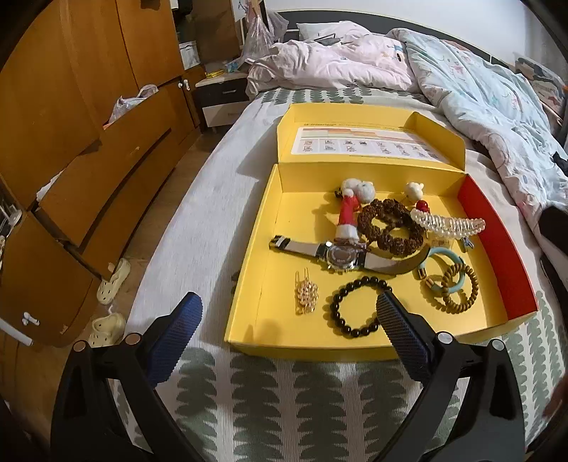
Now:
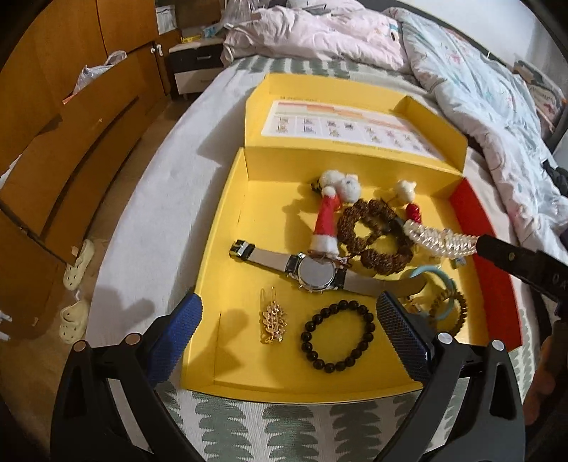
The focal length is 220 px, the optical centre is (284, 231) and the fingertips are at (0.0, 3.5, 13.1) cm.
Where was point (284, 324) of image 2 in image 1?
[316, 297]
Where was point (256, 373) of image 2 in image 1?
[291, 337]
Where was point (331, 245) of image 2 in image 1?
[352, 232]
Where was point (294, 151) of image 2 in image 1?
[318, 164]
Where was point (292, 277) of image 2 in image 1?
[322, 261]
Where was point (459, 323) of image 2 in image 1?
[473, 295]
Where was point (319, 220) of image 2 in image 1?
[341, 214]
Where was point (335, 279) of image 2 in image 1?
[357, 261]
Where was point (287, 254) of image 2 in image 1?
[316, 244]
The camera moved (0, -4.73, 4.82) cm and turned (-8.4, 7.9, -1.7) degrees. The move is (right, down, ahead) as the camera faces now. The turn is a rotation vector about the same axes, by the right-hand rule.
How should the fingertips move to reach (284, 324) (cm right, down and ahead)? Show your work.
Same point in image 1: (316, 297)
Lens distortion: small
Corrected for the turn = (316, 297) rotated by (8.4, -7.9, 1.7) degrees = (283, 263)
Parallax in y = 263 − 324 = -61 px
Pixels from centre = 263 − 231 = 32 px
Depth = (focal length × move down − pixels from centre × move ahead) ÷ parallax = (220 × (-4.73) − 32 × 4.82) ÷ (-61) = (-1040.6 − 154.24) ÷ (-61) = -1194.84 ÷ (-61) = 19.6 cm
Right of the camera ≈ 0.0 cm
Down from the camera ≈ 8.8 cm
Offset = (right, down, depth) − fingertips = (0.0, 8.8, 19.6) − (0.0, 3.5, 13.1) = (0.0, 5.3, 6.5) cm
Between the fingers? no
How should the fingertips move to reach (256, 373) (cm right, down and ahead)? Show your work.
Same point in image 1: (291, 337)
Lens distortion: too large to triangulate
Estimated depth ≈ 16.2 cm
Right of the camera ≈ -2.5 cm
Down from the camera ≈ 12.3 cm
Offset = (right, down, depth) − fingertips = (-2.5, 12.3, 16.2) − (0.0, 3.5, 13.1) = (-2.5, 8.8, 3.1) cm
Between the fingers? no
